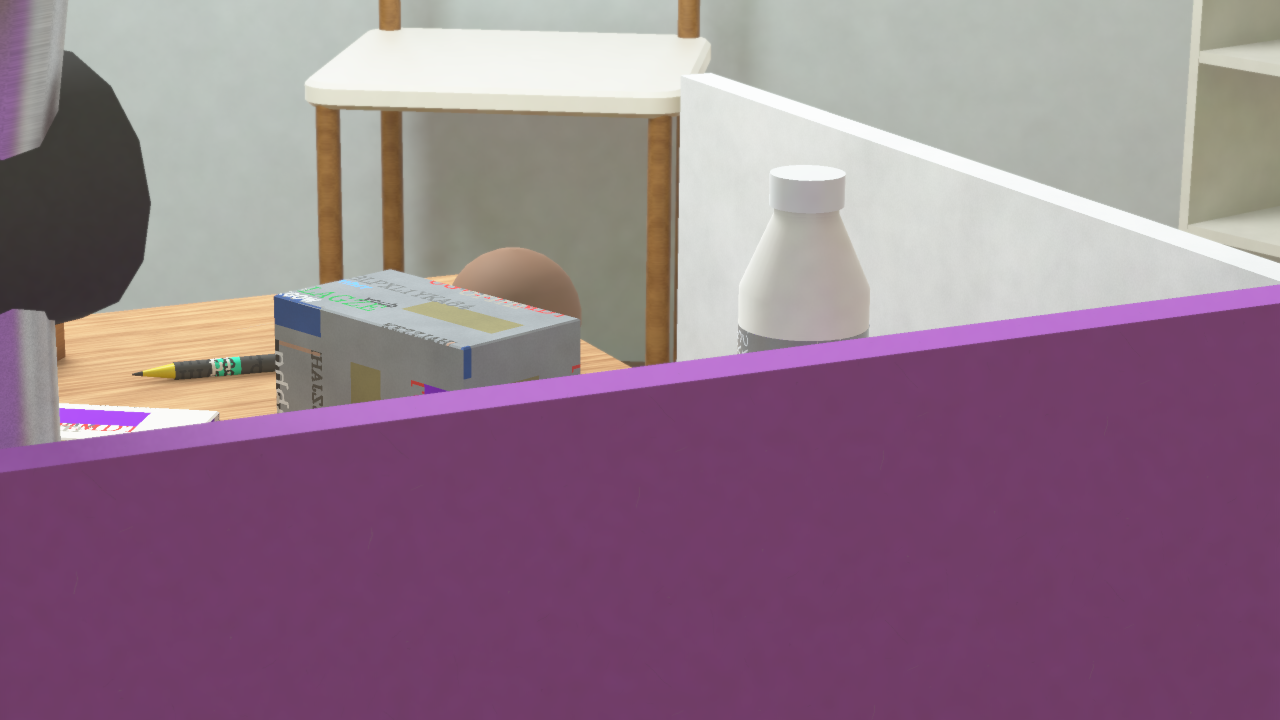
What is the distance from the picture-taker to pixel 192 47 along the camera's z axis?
3600 mm

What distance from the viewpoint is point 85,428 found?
111.7cm

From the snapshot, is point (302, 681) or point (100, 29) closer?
point (302, 681)

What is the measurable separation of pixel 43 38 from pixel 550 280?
50.3 cm

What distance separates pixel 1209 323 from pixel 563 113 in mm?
2198

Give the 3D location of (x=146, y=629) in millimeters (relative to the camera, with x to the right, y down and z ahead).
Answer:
(-134, 73, 740)

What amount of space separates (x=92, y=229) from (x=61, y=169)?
0.073 ft

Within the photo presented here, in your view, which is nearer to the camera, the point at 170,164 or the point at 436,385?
the point at 436,385

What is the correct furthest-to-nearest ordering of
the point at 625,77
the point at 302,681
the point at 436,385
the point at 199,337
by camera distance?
the point at 625,77 → the point at 199,337 → the point at 436,385 → the point at 302,681

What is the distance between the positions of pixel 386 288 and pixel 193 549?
47.8 cm

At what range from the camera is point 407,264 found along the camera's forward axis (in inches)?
143.76

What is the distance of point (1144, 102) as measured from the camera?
3.49m

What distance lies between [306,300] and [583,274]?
244.4cm

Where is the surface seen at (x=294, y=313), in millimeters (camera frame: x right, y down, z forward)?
(-151, -20, 1191)

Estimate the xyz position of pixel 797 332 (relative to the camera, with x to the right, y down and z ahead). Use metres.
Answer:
(0.062, -0.011, 1.064)

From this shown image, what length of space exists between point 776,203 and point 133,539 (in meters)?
0.40

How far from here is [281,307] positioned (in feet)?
3.92

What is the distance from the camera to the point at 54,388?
2.868 feet

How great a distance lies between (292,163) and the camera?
3.63 m

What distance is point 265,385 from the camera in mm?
1321

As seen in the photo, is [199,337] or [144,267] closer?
[199,337]

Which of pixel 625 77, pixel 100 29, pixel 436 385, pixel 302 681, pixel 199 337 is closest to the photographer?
pixel 302 681

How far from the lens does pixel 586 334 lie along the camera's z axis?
11.985ft
